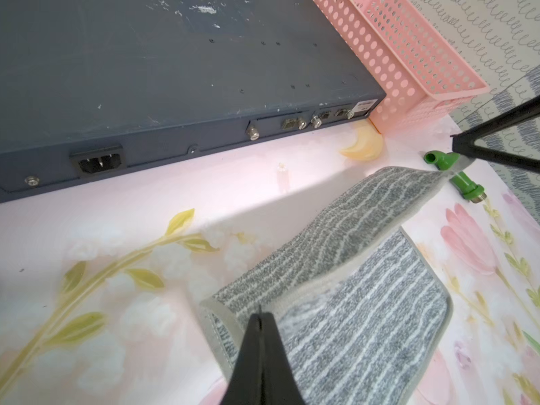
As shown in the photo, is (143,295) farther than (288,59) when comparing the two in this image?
No

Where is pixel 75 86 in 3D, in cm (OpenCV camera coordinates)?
(-13.7, -7.7, 15.3)

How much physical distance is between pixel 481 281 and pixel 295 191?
0.280 metres

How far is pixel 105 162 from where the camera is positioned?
16.4cm

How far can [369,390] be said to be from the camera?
0.189m

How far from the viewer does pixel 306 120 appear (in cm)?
27.0

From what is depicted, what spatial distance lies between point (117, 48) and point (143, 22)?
4.7 centimetres

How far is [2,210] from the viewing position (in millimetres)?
145

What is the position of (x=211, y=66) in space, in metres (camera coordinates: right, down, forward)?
(-0.057, -0.124, 0.217)

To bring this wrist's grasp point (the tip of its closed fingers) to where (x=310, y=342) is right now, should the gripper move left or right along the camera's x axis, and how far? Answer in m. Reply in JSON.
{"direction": "right", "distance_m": 0.035}

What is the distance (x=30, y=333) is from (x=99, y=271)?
4.2cm

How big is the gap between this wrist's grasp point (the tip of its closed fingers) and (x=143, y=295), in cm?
10.6

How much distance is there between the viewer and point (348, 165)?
1.002 ft

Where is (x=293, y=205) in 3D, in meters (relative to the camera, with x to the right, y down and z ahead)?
(0.025, 0.003, 0.241)

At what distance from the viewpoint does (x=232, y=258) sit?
19.2cm

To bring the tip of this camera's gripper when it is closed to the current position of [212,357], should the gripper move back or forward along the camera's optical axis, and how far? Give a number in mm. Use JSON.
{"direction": "forward", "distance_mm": 62}

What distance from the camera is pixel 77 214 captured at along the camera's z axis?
0.161 meters

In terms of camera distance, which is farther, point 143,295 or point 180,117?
point 180,117

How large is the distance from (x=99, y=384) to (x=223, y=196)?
14.4 centimetres

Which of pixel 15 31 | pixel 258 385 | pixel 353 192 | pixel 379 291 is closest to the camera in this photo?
pixel 258 385

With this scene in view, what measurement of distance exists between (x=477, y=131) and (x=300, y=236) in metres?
0.188

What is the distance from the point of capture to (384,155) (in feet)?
1.147

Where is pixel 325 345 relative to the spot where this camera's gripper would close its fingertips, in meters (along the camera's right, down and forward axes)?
(0.048, 0.060, 0.093)

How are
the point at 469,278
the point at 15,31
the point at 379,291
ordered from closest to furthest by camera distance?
the point at 15,31 → the point at 379,291 → the point at 469,278

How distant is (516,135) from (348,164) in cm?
46.8

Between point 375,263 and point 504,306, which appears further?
point 504,306

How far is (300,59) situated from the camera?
28.5 cm
